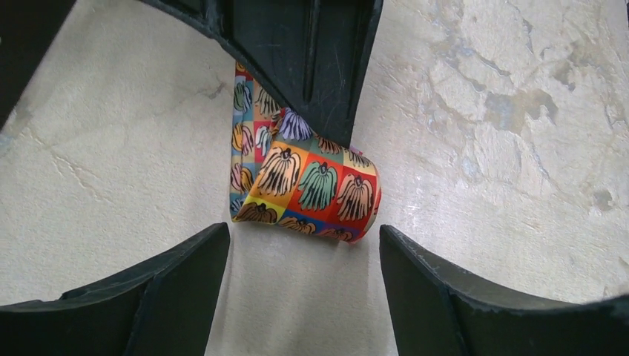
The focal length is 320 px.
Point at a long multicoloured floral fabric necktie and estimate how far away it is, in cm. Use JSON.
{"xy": [304, 181], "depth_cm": 13.0}
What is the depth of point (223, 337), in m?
0.15
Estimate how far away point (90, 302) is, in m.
0.06
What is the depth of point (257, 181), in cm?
12.8
